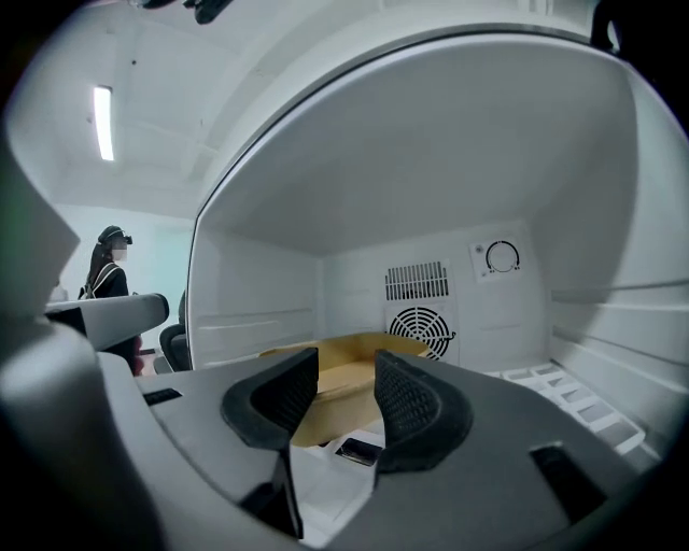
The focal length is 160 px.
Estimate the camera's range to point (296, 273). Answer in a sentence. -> The depth is 0.261 m.
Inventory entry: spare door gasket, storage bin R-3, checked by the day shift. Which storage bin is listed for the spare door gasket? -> R-3
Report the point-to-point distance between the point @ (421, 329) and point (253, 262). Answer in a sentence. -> I get 0.245 m.
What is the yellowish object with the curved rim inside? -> The white, fridge-like compartment
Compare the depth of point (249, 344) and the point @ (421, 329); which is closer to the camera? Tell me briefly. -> point (249, 344)
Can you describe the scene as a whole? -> A gripper with dark, textured finger pads reaches into a white, fridge-like compartment holding a yellowish object with a curved rim. Vents and a round dial are on the back wall. To the left, a person with dark hair and something worn on the head is in a pale room with a ceiling light.
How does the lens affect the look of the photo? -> It gives a wide fisheye view, with curved lines and dark corners.
